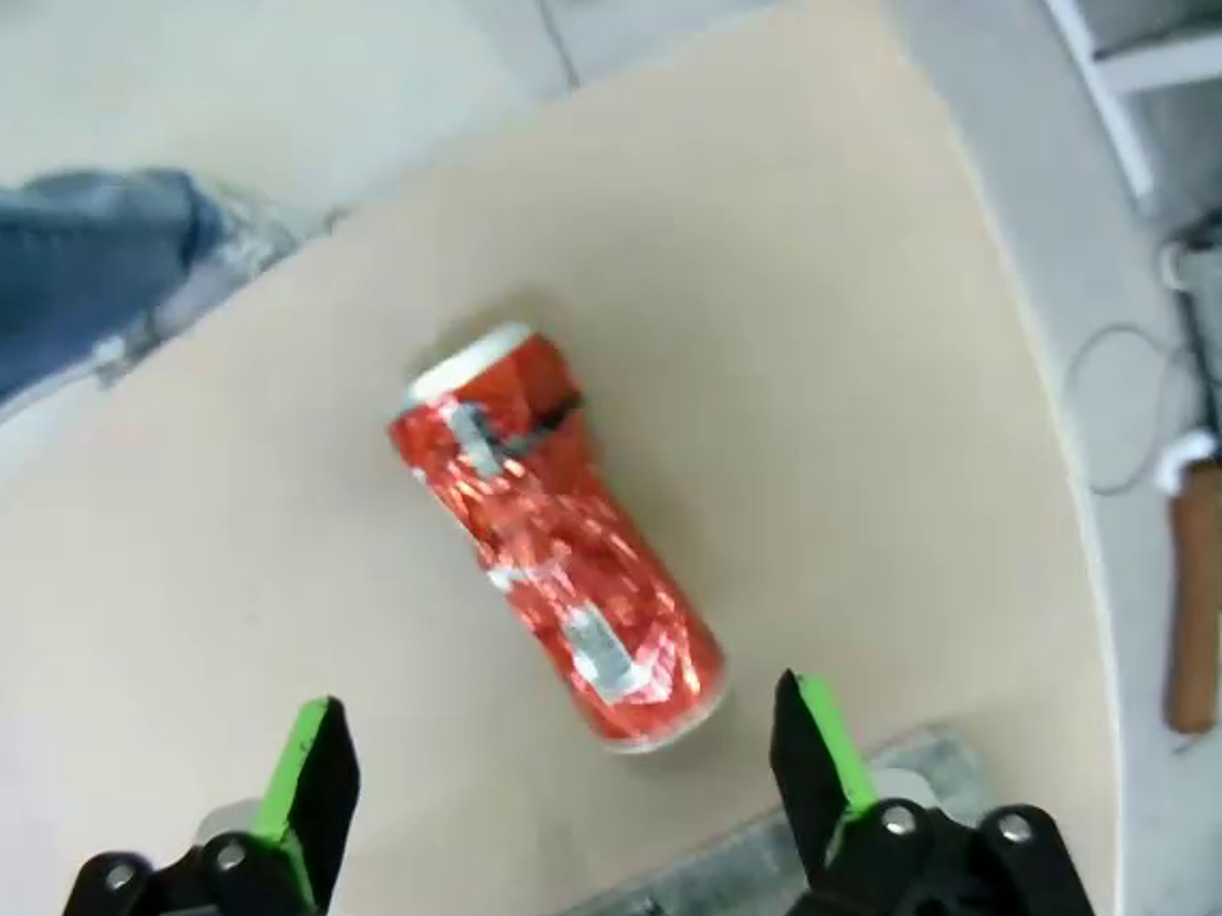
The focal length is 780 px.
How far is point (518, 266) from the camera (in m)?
0.236
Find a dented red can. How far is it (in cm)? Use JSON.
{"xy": [486, 426], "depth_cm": 20.4}
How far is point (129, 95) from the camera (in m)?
0.948
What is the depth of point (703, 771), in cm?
29.2
